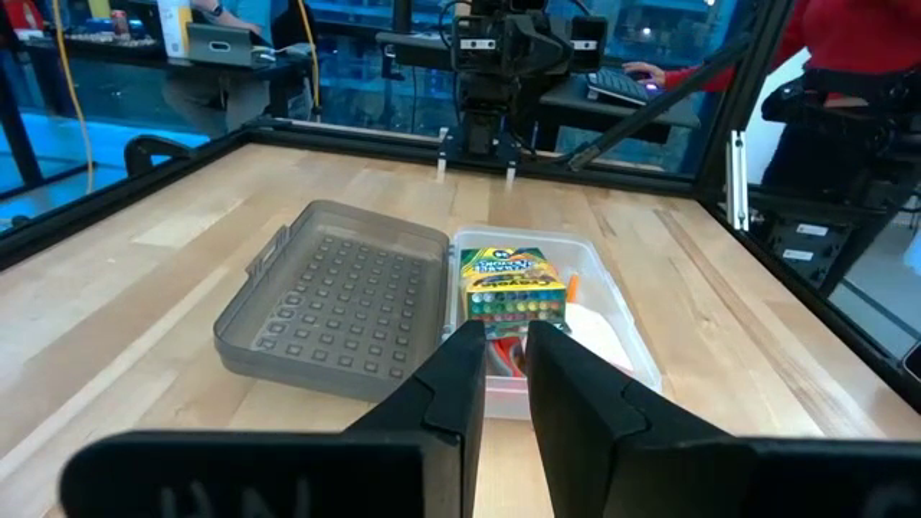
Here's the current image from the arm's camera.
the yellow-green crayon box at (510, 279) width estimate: 0.069 metres
